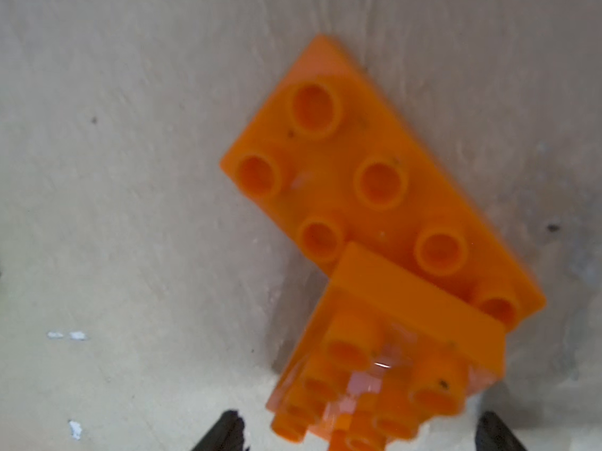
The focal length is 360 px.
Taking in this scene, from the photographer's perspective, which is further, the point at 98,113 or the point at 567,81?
the point at 98,113

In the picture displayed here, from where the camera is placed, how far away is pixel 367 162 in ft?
0.197

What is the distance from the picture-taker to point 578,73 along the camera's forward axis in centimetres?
5.5

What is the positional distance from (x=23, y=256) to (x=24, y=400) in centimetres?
7.1

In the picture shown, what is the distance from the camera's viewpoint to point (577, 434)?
0.083 metres

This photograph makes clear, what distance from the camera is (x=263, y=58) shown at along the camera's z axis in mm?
73

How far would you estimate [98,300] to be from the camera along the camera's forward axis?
120 millimetres

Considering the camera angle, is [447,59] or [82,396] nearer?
[447,59]

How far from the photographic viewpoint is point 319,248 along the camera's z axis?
0.071 meters

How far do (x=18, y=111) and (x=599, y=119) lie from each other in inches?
5.00

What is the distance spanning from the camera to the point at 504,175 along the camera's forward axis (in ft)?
0.216

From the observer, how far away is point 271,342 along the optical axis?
104 mm

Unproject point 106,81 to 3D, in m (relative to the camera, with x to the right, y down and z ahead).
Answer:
(-0.041, -0.030, 0.087)

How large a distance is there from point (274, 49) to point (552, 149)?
0.056 metres

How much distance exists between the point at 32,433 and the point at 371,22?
19.9 cm

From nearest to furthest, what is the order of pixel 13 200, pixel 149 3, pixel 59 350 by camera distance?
pixel 149 3 < pixel 13 200 < pixel 59 350

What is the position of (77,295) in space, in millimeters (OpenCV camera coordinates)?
(-66, 20, 122)

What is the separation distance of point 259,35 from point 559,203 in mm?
66

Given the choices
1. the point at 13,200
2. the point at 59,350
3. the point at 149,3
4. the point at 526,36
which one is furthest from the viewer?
the point at 59,350

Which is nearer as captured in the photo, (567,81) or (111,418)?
(567,81)

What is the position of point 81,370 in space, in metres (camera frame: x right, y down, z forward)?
(-0.074, 0.047, 0.138)

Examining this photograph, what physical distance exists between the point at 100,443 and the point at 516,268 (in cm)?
16.9

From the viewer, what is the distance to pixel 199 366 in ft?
0.388
